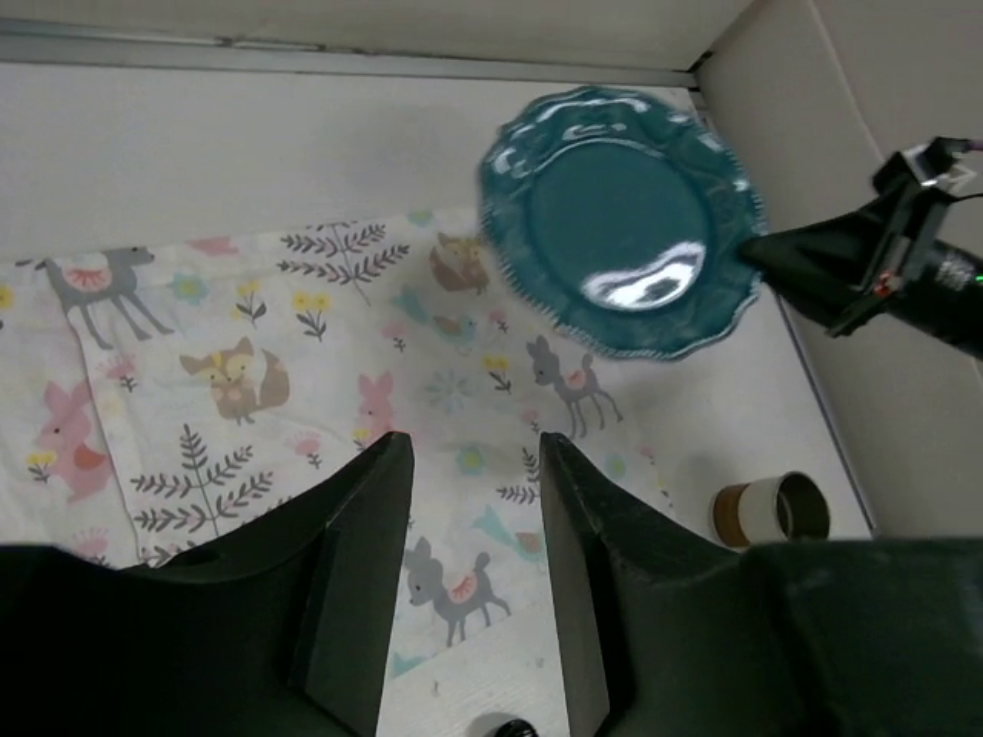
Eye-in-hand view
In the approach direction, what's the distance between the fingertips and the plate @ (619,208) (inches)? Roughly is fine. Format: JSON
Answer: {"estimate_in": 10}
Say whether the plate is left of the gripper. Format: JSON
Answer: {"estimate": false}
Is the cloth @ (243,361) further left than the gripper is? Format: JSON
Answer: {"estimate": true}
